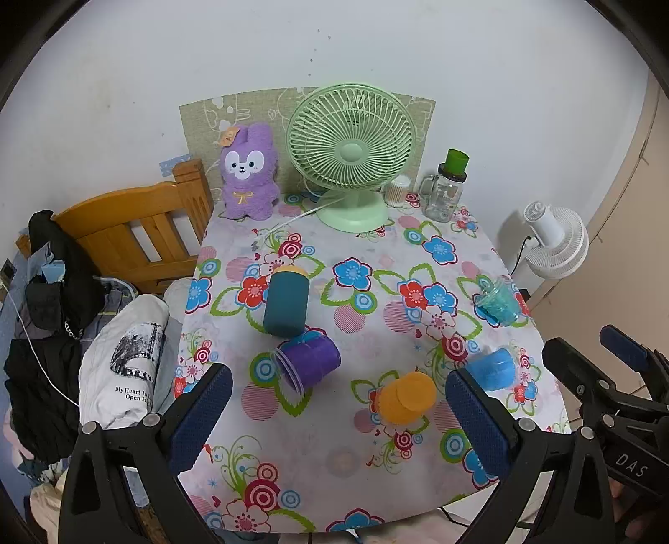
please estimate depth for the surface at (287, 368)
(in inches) Estimated at 12.2in.
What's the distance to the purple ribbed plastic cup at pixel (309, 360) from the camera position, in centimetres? Roughly 32.6cm.
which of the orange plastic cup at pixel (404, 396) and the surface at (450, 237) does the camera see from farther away The surface at (450, 237) is the more distant one.
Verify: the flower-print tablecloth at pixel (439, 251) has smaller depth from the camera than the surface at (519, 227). Yes.
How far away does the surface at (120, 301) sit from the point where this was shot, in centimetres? Approximately 66.8cm.
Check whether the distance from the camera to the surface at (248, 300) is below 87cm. Yes.
